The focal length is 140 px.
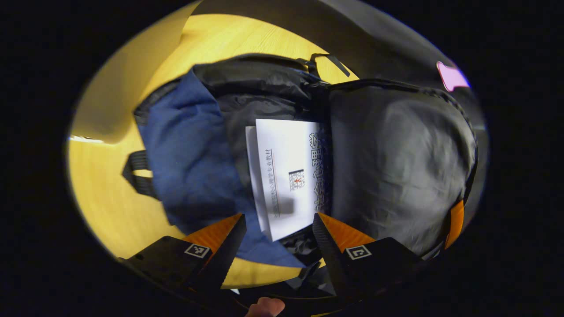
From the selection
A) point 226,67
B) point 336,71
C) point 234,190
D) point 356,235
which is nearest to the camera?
point 356,235

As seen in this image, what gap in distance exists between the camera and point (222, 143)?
0.488 feet

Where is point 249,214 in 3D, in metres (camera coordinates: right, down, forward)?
(-0.043, 0.082, 0.173)

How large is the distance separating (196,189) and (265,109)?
0.14 metres

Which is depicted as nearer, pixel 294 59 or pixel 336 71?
pixel 294 59

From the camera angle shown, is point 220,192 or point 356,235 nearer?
point 356,235

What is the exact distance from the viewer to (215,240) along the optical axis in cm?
8.1

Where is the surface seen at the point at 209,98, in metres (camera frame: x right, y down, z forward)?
(-0.075, -0.073, 0.119)

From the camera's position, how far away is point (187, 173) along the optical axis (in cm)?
12.7

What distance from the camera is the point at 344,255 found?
0.207ft

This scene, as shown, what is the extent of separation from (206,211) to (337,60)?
1.755 feet

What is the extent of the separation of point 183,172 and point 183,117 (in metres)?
0.07

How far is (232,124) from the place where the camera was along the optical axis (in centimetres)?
15.3

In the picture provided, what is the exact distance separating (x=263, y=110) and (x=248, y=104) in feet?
0.07

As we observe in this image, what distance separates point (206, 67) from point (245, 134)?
105 mm

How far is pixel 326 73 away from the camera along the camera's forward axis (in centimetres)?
28.3

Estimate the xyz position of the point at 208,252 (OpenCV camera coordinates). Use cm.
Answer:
(-4.6, 6.5, 6.0)

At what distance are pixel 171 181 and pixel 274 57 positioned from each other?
0.786ft

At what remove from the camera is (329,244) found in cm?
8.8

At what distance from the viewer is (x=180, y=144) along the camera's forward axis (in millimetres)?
118

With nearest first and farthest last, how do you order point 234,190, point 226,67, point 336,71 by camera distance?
point 226,67 < point 234,190 < point 336,71

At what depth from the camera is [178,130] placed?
11.3 cm
